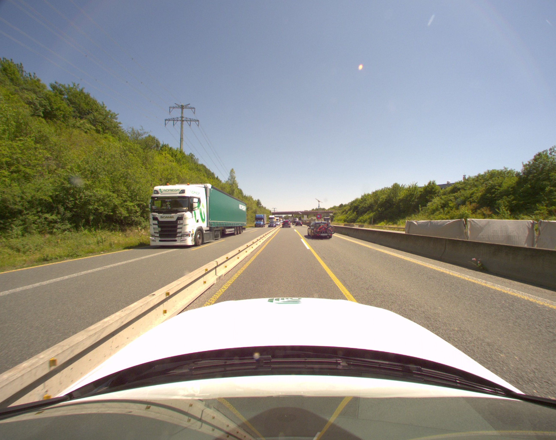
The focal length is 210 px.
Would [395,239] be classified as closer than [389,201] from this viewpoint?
Yes

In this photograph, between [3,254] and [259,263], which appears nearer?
[259,263]

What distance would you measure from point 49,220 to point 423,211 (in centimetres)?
6073

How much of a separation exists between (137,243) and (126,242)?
3.25ft

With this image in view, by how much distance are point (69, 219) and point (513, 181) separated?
52.1 meters

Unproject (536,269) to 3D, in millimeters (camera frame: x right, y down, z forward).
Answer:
(6118, 1204, 5000)

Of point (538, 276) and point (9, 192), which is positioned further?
point (9, 192)

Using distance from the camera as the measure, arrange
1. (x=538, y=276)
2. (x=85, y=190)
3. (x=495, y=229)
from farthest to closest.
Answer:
(x=85, y=190)
(x=495, y=229)
(x=538, y=276)

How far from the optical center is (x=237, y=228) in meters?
23.0

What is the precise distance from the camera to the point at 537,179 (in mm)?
29710

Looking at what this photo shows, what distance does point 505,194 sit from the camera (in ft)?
104

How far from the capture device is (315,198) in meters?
48.5

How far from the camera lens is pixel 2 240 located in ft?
30.4

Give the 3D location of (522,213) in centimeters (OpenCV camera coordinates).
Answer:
(3133, -67, 2716)

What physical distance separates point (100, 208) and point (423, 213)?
58.3 meters

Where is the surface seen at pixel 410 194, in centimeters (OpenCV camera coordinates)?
(3382, -634, 5482)

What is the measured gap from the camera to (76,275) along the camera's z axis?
6092 millimetres

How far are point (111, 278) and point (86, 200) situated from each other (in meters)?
10.4

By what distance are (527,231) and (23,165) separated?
27042 millimetres

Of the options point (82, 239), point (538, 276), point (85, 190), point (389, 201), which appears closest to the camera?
point (538, 276)

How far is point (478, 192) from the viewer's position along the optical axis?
121 feet

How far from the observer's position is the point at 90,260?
8.57m

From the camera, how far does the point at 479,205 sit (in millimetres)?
33155
